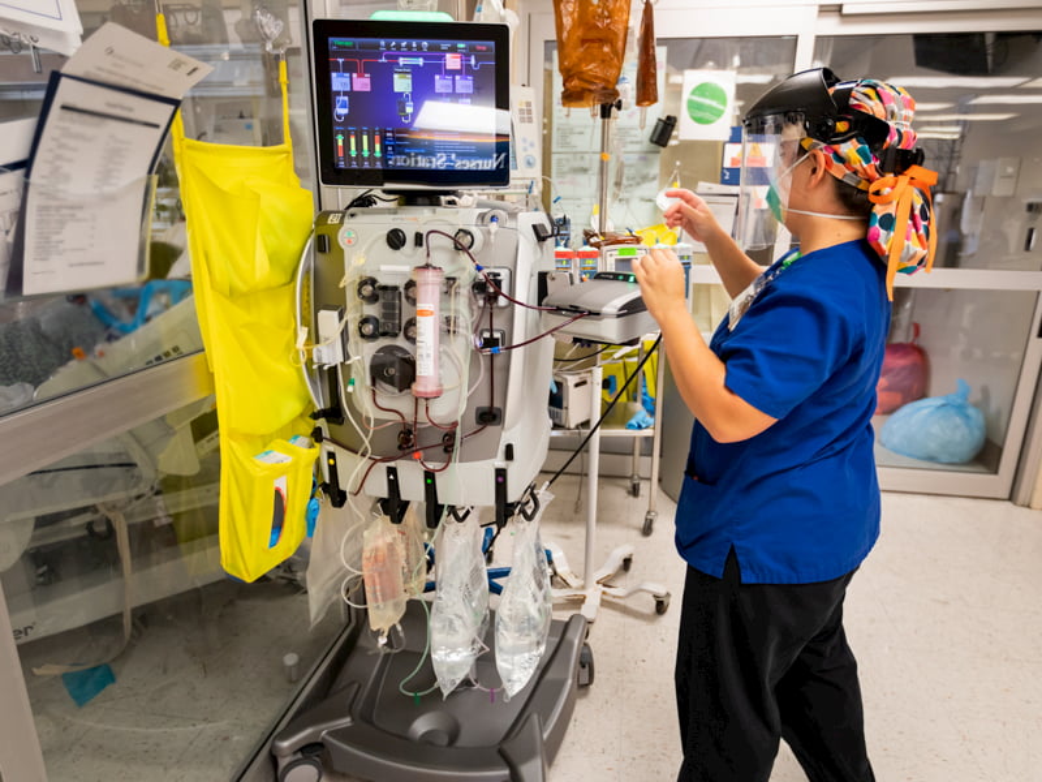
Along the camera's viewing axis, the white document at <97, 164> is 1.19 metres out.
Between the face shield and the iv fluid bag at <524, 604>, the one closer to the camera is the face shield.
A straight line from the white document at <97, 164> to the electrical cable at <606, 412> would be 1.10 metres long.
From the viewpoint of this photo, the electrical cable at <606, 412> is 1.79 metres away.
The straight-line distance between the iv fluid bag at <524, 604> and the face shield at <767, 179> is 0.97 metres.
